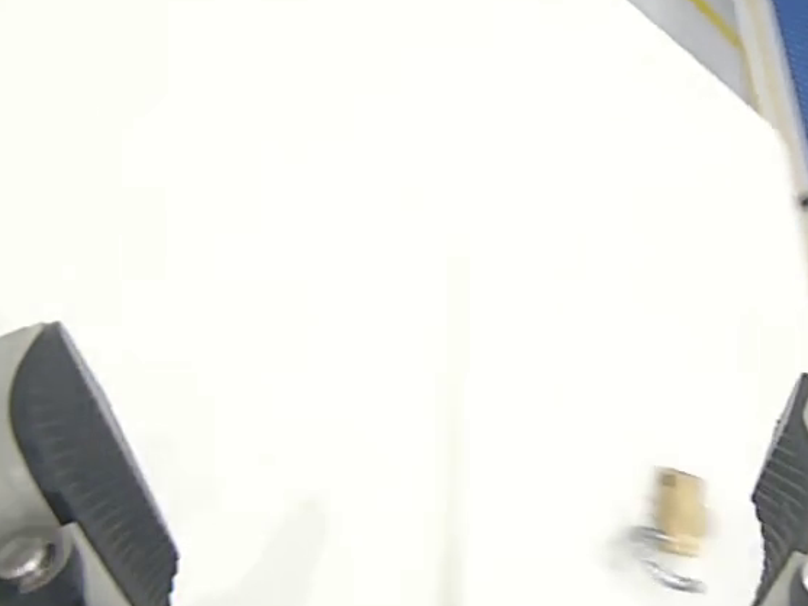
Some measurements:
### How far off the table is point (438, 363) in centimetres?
0.0

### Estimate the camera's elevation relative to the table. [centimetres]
19.1

